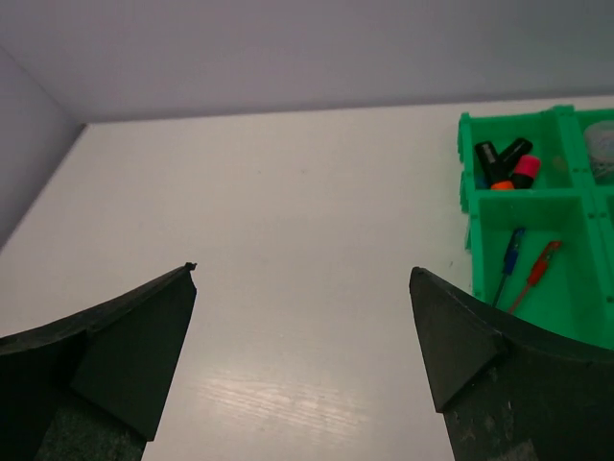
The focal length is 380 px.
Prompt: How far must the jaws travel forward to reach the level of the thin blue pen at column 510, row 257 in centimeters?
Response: Still 18.0cm.

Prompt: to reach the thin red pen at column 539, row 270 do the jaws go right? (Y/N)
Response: Y

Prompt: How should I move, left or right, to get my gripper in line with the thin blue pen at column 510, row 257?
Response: Hmm, right.

